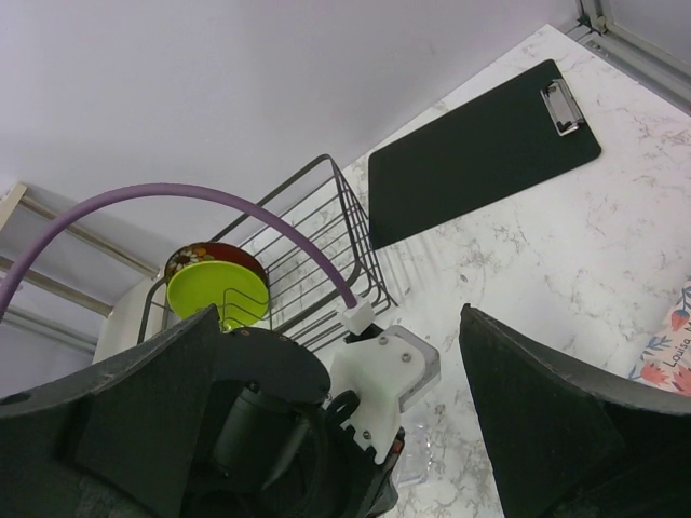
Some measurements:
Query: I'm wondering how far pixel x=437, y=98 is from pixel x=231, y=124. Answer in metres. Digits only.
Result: 0.341
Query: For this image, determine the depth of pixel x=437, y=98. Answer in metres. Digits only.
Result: 0.697
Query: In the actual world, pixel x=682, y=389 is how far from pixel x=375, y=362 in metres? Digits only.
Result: 0.233
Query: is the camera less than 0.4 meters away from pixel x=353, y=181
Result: no
